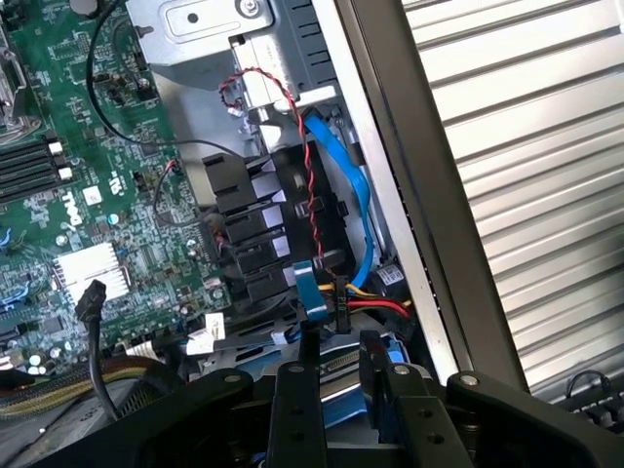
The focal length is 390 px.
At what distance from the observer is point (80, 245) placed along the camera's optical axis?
0.994ft

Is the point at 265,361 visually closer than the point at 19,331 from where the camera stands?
Yes

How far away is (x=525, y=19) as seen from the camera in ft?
1.247

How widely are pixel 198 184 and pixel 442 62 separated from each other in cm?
26.4

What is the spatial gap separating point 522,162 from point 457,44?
0.442 feet

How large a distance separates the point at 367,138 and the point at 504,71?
0.931ft

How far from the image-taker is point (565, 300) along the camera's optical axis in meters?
0.395

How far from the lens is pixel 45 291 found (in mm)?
298

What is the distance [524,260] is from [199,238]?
0.319m

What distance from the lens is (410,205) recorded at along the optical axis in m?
0.187

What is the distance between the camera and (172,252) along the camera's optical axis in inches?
12.37

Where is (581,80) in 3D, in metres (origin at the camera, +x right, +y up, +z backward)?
(0.277, 0.162, -0.389)

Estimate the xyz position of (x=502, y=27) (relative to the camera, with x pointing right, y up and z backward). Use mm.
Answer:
(191, 210, -379)

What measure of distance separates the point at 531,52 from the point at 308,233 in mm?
321

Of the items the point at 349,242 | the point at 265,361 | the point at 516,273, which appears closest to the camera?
the point at 265,361

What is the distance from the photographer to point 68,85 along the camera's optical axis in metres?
0.303

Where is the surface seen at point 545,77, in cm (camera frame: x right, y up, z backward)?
(23.7, 16.3, -38.5)

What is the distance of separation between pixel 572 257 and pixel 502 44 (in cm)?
23.0

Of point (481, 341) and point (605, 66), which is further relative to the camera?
point (605, 66)

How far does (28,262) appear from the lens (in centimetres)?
29.7

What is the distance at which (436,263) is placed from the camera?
0.620 ft

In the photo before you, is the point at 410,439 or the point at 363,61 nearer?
the point at 410,439

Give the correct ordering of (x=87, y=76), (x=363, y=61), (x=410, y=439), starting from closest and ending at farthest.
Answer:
(x=410, y=439) → (x=363, y=61) → (x=87, y=76)
